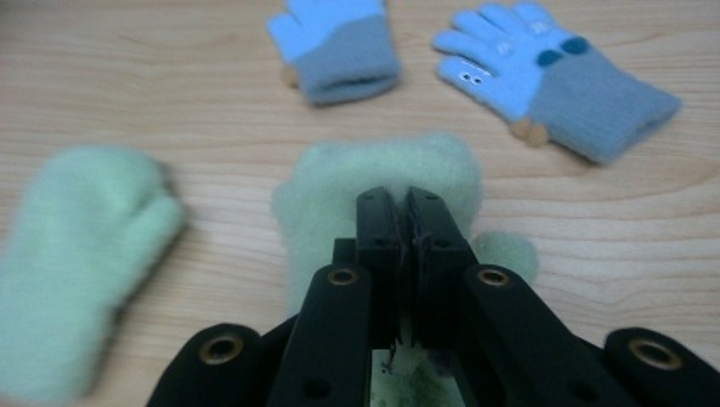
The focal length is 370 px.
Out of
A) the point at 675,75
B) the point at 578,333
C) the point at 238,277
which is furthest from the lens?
the point at 675,75

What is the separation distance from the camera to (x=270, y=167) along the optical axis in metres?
0.197

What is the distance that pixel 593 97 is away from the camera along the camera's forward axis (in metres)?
0.177

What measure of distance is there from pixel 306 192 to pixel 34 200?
0.463 ft

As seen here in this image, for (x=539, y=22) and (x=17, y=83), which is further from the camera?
(x=17, y=83)

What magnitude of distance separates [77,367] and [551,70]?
0.255m

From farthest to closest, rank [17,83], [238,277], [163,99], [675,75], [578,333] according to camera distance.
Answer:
[17,83] > [163,99] > [675,75] > [238,277] > [578,333]

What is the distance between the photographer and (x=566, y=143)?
17.5cm

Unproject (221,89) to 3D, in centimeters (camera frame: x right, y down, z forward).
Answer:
(-8.8, -7.4, 23.5)

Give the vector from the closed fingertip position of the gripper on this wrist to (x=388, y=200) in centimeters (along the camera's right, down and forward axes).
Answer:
(-0.1, -0.9, -0.6)

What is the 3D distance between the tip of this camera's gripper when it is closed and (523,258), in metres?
0.065

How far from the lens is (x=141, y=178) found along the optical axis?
0.575ft

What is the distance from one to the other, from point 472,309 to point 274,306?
0.361 ft

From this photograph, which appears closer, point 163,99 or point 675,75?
point 675,75

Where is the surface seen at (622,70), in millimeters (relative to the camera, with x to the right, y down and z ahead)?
(149, -76, 206)

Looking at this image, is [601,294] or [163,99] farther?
[163,99]

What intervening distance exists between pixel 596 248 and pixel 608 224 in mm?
14

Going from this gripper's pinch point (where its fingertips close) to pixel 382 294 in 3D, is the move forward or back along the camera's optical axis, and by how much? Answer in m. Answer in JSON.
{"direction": "back", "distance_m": 0.032}

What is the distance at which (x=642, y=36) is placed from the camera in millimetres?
218

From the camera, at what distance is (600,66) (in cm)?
19.0

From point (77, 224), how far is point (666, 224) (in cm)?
25.8

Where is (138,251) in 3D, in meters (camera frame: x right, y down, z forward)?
(-0.095, 0.020, 0.158)

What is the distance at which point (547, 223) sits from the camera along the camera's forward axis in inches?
6.45

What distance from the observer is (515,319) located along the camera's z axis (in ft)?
0.201

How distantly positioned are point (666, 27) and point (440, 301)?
0.252 m

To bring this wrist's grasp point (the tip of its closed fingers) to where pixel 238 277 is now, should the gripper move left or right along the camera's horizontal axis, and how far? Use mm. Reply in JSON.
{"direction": "left", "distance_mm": 63}

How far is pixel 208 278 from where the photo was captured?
0.168 metres
